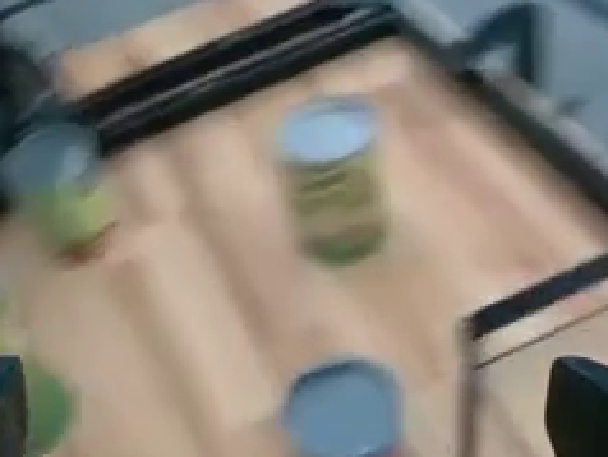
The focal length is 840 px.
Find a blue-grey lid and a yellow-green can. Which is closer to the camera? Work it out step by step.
Blue-grey lid: pixel (343, 422), depth ≈ 44.4 cm
Yellow-green can: pixel (54, 162), depth ≈ 60.8 cm
Compare the depths: 44.4 < 60.8
Closer: blue-grey lid
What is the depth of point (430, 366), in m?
0.518
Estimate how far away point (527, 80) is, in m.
0.728
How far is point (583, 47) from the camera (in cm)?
204.5
